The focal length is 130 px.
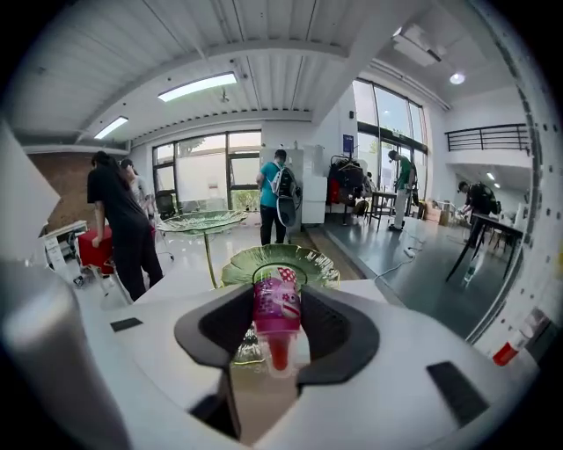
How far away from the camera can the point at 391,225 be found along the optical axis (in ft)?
7.94

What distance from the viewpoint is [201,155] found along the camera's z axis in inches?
123.91

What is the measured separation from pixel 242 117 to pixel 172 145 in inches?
92.48

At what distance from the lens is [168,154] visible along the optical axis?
3.07 meters

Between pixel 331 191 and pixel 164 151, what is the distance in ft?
16.24

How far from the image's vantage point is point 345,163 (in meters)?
2.52

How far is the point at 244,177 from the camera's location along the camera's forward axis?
335.0 cm

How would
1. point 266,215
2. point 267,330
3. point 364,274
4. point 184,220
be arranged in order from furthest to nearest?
point 266,215 > point 364,274 > point 184,220 > point 267,330

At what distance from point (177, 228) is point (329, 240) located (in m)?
2.26

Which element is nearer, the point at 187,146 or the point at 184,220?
the point at 184,220

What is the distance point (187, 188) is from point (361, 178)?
14.661ft

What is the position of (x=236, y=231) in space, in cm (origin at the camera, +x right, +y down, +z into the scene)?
(-106.4, 23.9, 320.4)

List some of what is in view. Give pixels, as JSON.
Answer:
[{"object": "green plate", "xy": [307, 261]}, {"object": "pink snack pouch", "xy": [277, 306]}]

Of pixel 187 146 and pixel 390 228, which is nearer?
pixel 390 228

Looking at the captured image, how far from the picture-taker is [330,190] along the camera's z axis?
2862 mm

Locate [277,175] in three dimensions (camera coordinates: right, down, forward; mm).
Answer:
(-22, -665, 1830)

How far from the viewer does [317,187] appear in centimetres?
261.9

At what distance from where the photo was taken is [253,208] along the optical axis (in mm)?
3530
